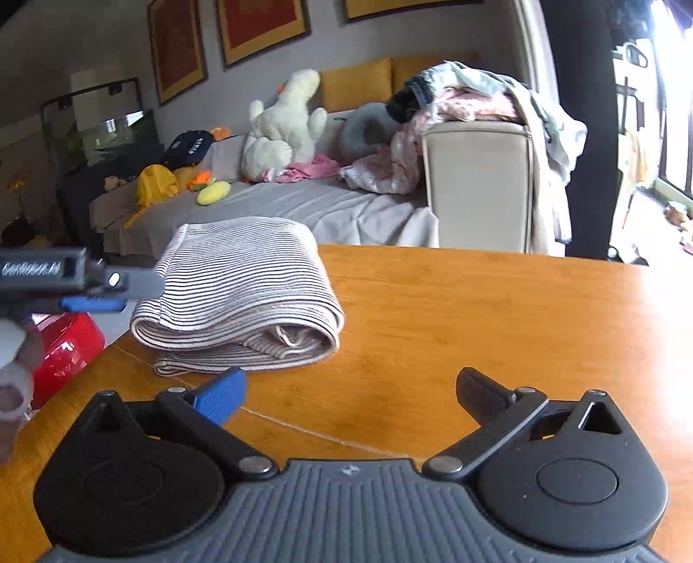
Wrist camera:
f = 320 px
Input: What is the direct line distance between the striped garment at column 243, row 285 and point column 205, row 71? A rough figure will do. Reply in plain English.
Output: I'd say 230 centimetres.
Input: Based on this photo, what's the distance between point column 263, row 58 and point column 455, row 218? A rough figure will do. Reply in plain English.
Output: The distance is about 163 centimetres.
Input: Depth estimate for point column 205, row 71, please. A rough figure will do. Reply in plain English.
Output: About 168 centimetres from the camera.
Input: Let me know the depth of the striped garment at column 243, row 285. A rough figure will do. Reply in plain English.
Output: About 24 centimetres from the camera.
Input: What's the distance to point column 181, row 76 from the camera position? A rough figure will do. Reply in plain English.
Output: 178 centimetres from the camera.
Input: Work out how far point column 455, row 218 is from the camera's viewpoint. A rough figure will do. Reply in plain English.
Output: I'd say 69 centimetres.
